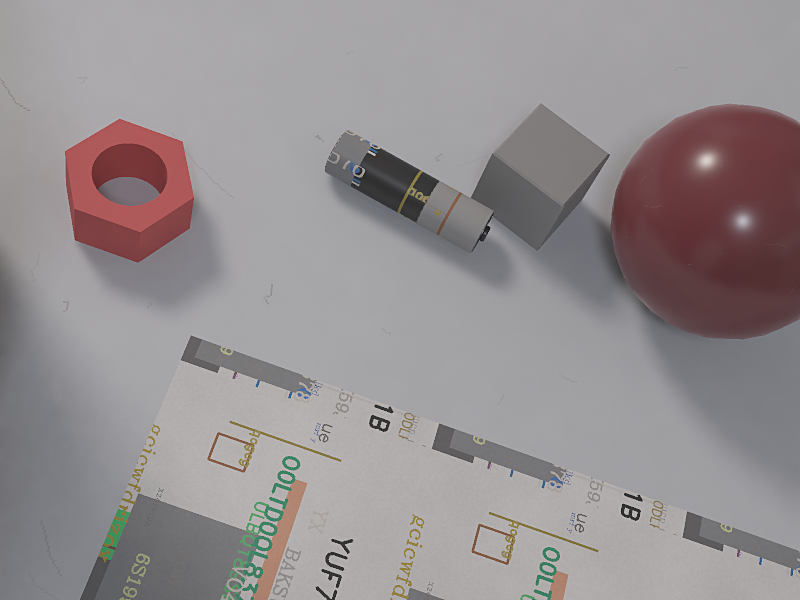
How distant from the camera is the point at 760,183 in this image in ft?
1.096

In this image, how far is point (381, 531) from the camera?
336 mm

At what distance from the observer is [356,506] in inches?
13.31

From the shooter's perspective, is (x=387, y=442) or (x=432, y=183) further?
(x=432, y=183)

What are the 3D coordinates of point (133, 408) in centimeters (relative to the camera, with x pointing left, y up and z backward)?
(7.0, -2.8, -33.8)

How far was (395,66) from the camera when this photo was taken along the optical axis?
41.0 centimetres

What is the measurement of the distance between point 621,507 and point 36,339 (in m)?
0.165

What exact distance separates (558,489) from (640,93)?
5.75 inches

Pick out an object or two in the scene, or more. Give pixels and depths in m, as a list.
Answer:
- battery [409, 191]: 0.373 m
- cube [539, 176]: 0.369 m

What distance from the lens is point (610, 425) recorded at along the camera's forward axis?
366mm

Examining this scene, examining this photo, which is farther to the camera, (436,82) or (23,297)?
(436,82)

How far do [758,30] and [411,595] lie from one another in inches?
9.58

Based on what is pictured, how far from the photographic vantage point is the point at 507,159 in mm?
370

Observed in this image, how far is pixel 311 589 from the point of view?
0.325 metres

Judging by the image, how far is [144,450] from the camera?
13.11 inches

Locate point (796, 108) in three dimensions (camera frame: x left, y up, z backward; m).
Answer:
(-0.135, 0.065, -0.439)

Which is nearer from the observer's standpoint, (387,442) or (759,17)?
(387,442)

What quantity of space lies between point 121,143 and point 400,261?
0.086 metres
